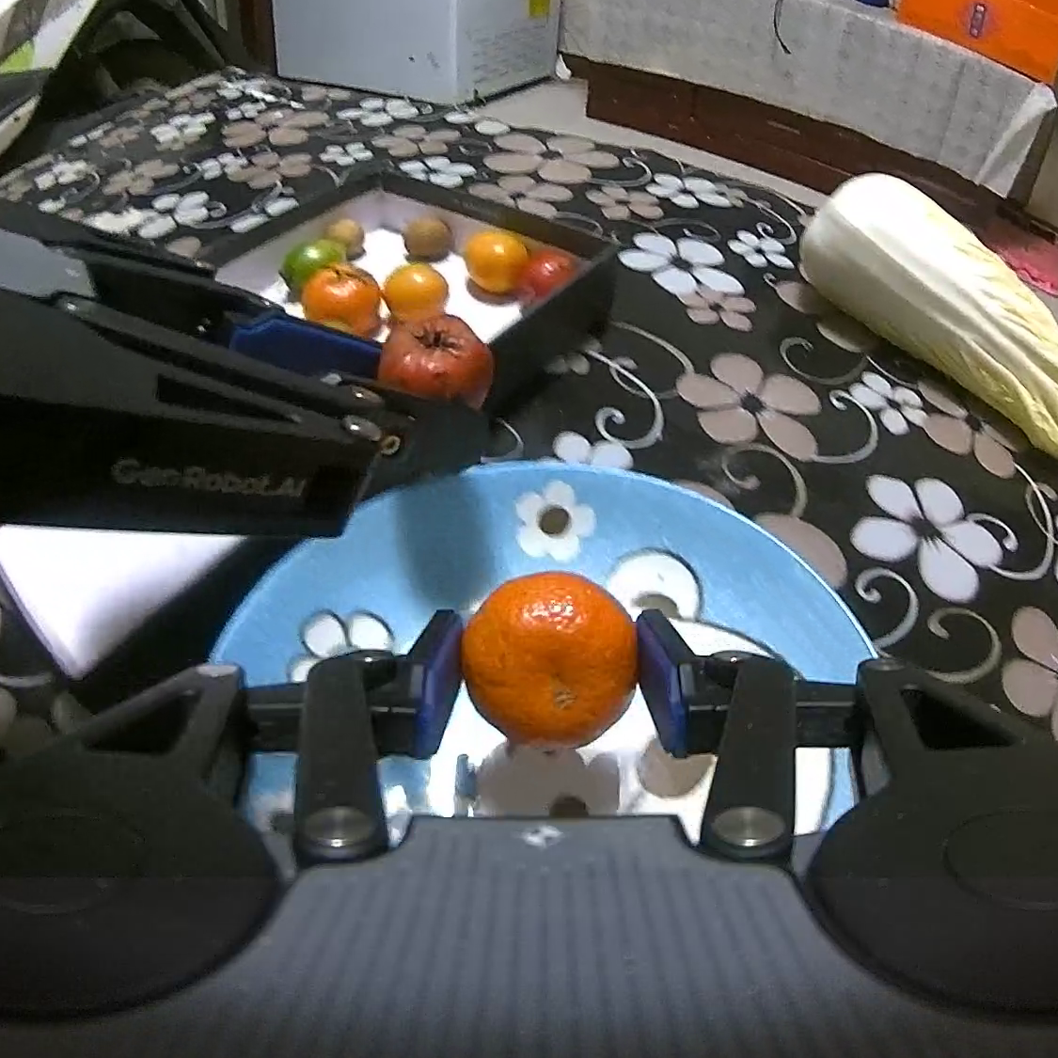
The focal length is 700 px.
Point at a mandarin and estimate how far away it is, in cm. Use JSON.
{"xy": [549, 655], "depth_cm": 13.1}
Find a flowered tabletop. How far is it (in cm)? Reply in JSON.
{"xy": [723, 404], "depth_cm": 32.6}
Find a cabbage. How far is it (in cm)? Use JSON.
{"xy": [949, 301], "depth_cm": 31.9}
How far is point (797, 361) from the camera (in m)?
0.35
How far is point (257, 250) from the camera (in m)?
0.35
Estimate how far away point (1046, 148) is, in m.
1.42
